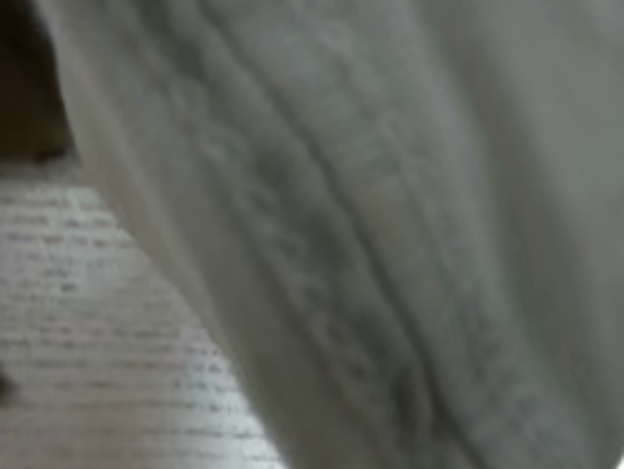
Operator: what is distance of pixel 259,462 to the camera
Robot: Somewhere near 22cm.
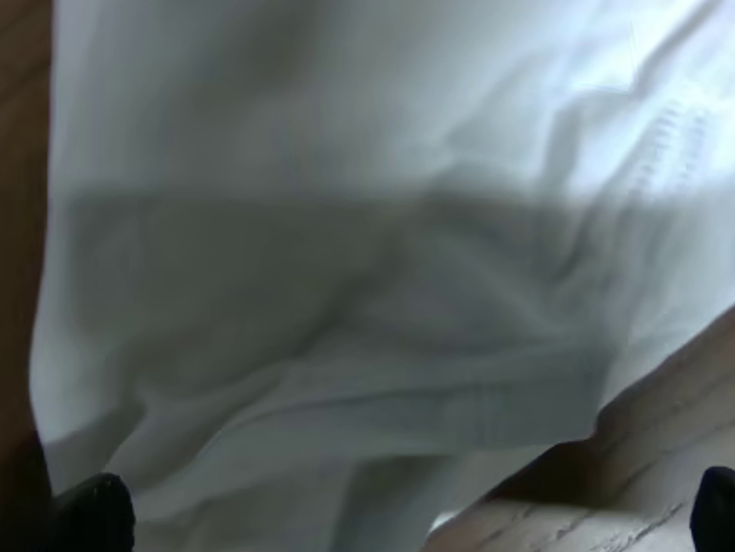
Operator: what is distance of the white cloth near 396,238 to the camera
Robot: Somewhere near 14cm.
